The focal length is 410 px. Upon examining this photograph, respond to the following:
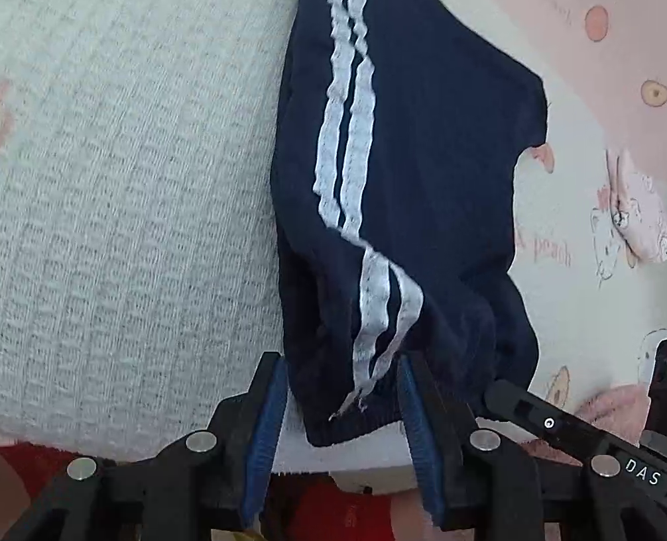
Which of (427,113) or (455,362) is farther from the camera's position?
(427,113)

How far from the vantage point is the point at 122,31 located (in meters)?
0.12

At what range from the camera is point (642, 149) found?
547 millimetres

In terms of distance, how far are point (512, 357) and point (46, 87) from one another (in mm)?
246

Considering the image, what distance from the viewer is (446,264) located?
0.659 feet

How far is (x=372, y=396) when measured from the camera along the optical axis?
6.13 inches

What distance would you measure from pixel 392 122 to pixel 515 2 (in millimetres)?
298

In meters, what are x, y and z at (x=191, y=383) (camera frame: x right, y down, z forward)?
(-0.050, 0.040, 0.133)

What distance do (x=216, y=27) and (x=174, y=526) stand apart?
0.17 metres

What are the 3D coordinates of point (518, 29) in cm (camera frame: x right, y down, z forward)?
(18.3, -23.7, 32.2)

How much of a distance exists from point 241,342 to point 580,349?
34.4cm

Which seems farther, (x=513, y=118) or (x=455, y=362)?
(x=513, y=118)

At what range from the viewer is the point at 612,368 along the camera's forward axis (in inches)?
16.30

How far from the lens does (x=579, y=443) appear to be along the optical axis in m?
0.16

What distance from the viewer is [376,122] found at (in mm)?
176

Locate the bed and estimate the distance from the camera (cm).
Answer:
[50, 216], 10.5 cm

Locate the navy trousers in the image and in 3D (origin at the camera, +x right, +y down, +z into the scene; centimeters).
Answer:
(402,189), at (3.2, -3.8, 18.6)

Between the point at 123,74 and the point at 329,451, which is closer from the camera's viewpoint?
the point at 123,74

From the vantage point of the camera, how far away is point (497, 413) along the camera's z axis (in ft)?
0.61
